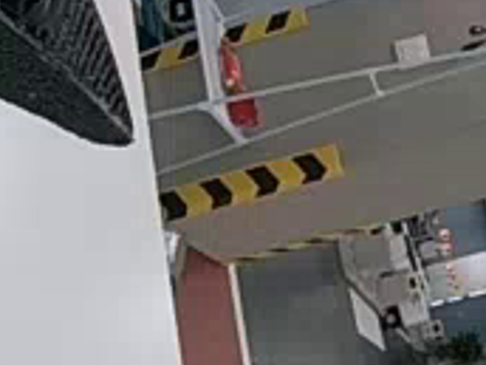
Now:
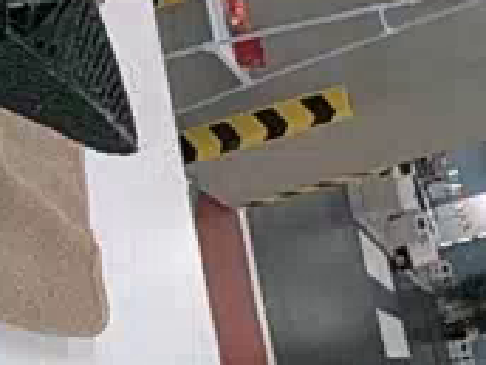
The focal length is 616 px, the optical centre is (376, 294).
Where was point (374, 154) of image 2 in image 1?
[367, 210]
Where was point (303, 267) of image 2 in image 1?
[292, 323]
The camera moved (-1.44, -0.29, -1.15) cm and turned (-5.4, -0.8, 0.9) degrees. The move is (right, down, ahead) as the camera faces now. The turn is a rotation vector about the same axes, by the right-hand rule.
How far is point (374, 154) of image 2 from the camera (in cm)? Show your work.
Same point in image 1: (367, 210)
Lens distortion: small
Corrected for the turn = (367, 210) rotated by (5.4, 0.8, -0.9) degrees = (374, 150)
Shift in y = 150 - 154 = -4 px, too small to triangulate
Estimated depth: about 277.9 cm
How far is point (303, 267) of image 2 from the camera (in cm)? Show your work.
Same point in image 1: (292, 323)
Lens distortion: small
Corrected for the turn = (292, 323) rotated by (5.4, 0.8, -0.9) degrees = (301, 266)
Shift in x = 301 - 303 = -2 px, too small to triangulate
Estimated depth: about 427.3 cm
